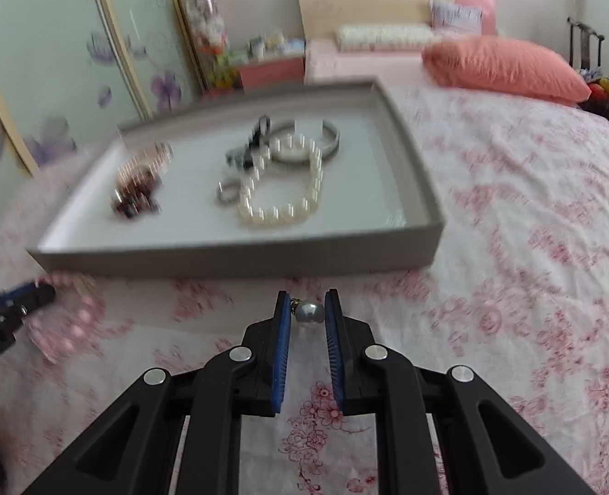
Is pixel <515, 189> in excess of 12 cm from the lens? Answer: Yes
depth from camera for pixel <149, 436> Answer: 4.3 cm
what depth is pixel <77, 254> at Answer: 14.7 cm
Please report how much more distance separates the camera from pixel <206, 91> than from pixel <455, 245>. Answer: 179.9 cm
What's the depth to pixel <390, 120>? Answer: 20.6 cm
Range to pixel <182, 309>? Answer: 15.1 cm
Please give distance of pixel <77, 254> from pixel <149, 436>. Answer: 16.4 cm
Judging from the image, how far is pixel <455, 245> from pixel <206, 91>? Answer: 237.1 cm
